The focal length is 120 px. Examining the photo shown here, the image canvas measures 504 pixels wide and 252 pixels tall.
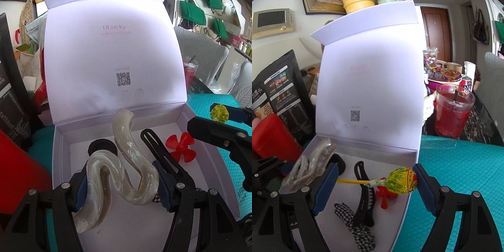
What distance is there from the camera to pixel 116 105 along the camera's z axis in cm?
16.4

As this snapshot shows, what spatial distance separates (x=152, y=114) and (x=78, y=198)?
0.523ft

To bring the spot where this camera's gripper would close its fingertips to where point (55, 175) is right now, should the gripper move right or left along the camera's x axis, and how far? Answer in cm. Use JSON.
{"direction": "left", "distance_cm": 7.6}

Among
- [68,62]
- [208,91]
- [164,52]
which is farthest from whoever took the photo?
[208,91]

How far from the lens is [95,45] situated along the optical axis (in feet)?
0.444

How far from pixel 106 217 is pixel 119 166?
0.334 feet

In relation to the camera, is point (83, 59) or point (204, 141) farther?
point (83, 59)

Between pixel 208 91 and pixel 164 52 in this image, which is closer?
pixel 164 52

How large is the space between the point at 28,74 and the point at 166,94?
9.96 inches

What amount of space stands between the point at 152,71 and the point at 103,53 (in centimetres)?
7.5

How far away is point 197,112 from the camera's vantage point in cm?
24.8

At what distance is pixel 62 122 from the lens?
0.151m

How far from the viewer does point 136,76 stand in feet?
0.522

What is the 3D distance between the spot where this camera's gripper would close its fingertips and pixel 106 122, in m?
0.069

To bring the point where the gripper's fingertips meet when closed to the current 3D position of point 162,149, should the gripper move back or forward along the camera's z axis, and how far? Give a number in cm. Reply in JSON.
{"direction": "forward", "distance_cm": 3.5}

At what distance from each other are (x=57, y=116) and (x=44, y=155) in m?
0.091

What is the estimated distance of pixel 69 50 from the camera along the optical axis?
0.422ft

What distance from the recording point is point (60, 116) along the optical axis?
0.148 meters

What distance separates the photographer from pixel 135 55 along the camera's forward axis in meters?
0.151

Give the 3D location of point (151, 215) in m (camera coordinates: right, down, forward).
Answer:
(0.037, 0.123, 0.127)

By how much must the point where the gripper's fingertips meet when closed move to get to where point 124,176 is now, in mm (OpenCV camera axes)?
(4, -2, -45)

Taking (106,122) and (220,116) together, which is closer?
(220,116)

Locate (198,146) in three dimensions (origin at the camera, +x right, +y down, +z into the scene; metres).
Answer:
(0.122, 0.032, 0.171)

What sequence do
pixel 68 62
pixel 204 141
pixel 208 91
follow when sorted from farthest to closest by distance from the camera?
1. pixel 208 91
2. pixel 68 62
3. pixel 204 141

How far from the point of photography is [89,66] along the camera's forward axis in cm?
14.1

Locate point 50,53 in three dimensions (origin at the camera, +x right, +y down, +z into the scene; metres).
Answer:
(-0.107, -0.106, 0.122)
